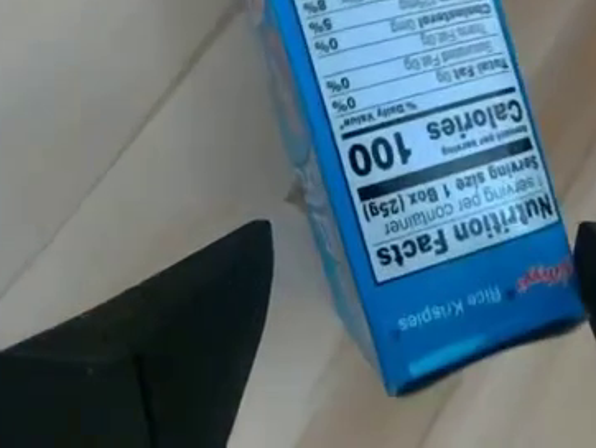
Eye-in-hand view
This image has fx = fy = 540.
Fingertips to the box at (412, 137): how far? approx 1.2 in
